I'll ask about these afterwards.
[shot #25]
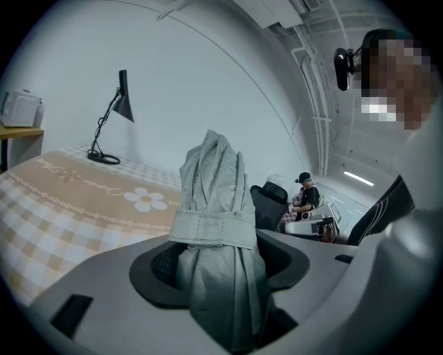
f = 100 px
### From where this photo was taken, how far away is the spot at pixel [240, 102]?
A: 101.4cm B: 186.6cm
A

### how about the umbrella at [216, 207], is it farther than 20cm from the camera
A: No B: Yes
A

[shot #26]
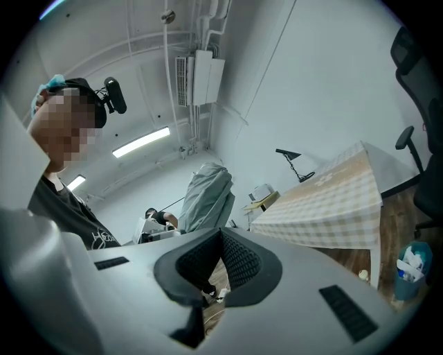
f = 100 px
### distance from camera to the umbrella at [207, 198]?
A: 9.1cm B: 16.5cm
B

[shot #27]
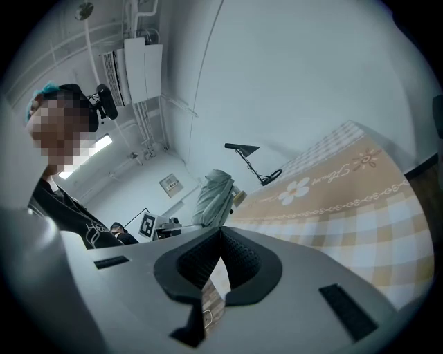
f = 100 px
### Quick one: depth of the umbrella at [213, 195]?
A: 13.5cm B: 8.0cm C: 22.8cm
C

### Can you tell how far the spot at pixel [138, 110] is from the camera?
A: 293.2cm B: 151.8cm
B

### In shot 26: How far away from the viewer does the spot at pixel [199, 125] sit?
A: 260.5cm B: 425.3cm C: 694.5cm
A

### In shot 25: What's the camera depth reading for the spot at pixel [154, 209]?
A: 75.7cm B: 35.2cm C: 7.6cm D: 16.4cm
B

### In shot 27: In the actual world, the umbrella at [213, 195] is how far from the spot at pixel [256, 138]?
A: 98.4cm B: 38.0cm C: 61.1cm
A

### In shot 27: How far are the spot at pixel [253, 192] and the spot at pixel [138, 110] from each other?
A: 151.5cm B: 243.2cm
B

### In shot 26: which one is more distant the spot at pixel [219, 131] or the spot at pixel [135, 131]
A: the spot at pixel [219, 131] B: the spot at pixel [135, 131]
A

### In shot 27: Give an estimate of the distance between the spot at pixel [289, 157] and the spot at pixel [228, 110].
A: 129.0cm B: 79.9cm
B

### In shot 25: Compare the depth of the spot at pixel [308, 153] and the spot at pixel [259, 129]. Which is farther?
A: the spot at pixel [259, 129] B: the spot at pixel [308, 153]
B

